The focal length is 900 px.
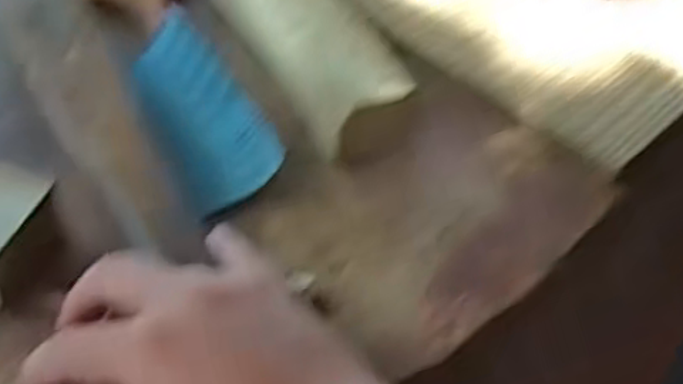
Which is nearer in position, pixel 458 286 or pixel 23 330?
pixel 23 330

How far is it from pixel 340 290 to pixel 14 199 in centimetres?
15.9

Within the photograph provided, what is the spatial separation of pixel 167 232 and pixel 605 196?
238mm

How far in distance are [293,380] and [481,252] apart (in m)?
0.19

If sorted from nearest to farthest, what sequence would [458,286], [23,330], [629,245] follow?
[23,330] < [458,286] < [629,245]

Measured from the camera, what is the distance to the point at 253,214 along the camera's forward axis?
46.3 cm

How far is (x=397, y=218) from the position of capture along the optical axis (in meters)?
0.48

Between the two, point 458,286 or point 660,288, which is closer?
point 458,286

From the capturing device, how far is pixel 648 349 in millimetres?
502

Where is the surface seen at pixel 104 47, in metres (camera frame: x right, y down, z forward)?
(-0.124, -0.075, 0.478)

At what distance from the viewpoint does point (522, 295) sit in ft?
1.47

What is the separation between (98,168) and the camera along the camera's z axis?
427 millimetres

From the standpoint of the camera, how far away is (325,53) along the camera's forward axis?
1.629 ft

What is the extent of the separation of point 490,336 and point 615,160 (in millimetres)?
141

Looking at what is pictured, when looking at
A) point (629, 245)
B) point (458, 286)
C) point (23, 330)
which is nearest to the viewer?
point (23, 330)

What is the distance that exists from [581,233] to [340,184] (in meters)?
0.13

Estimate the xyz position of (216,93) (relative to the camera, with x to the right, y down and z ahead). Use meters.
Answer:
(-0.067, -0.052, 0.487)

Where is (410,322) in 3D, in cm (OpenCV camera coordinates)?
(3.3, 6.3, 42.9)

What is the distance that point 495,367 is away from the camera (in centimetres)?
43.1

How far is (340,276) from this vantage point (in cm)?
44.3

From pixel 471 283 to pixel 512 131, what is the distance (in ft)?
0.38

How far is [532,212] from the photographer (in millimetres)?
483
